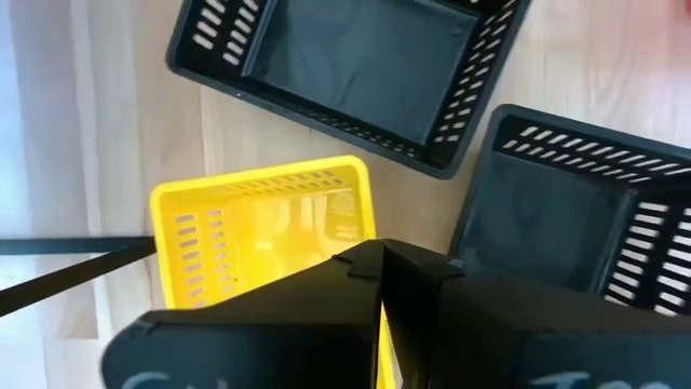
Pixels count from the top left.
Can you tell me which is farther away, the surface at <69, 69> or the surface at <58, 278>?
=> In terms of distance to the camera, between the surface at <69, 69> and the surface at <58, 278> the larger belongs to the surface at <69, 69>.
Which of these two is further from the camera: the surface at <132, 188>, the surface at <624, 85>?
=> Between the surface at <132, 188> and the surface at <624, 85>, the greater distance from the camera belongs to the surface at <132, 188>.
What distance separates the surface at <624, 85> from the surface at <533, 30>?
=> The surface at <624, 85> and the surface at <533, 30> are 2.3 inches apart.
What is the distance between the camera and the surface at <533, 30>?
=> The depth at the surface at <533, 30> is 7.8 inches.
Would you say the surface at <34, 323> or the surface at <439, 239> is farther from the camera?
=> Looking at the surface at <34, 323> and the surface at <439, 239>, the one further back is the surface at <34, 323>.
